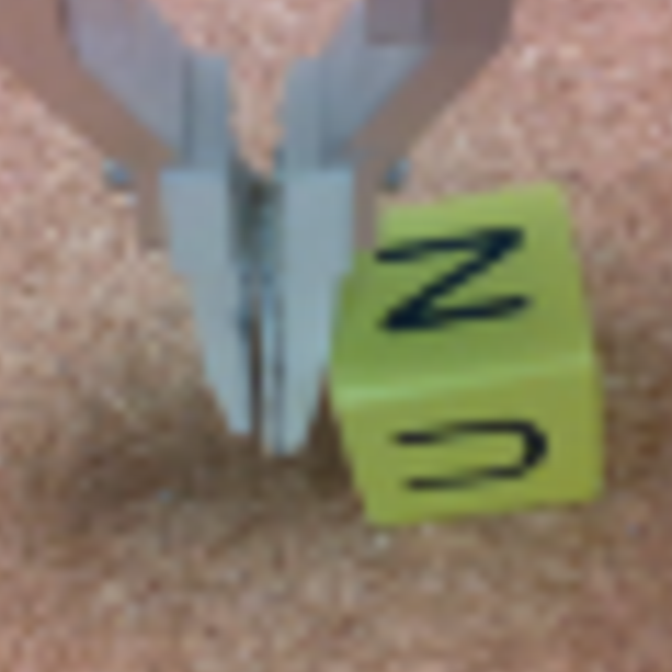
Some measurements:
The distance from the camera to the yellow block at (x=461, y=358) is 213 mm.
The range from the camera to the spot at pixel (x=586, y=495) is 173 mm.
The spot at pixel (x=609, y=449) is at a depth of 183 mm.
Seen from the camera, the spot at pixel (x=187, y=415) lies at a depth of 203 mm.
